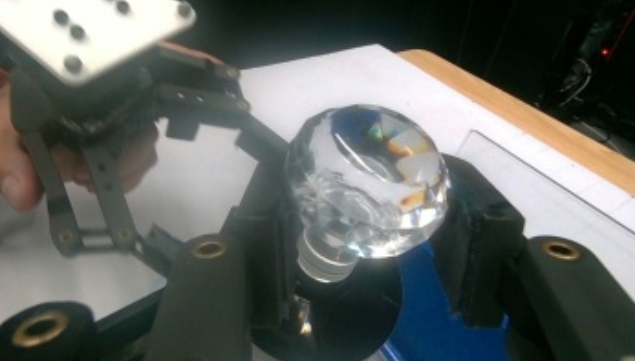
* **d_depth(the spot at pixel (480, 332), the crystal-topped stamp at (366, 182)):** 15.7cm
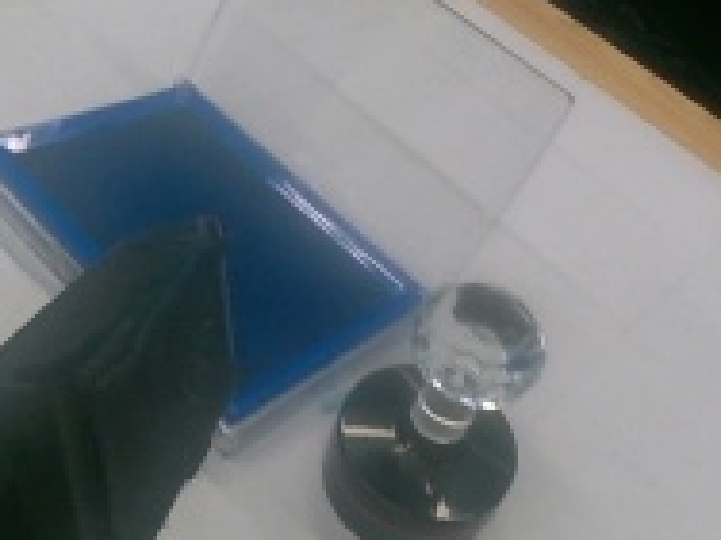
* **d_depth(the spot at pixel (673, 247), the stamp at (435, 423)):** 14.9cm
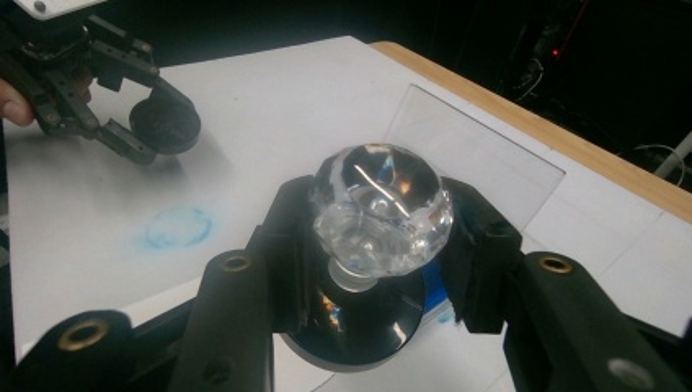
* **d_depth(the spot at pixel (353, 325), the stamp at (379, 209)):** 2.4cm
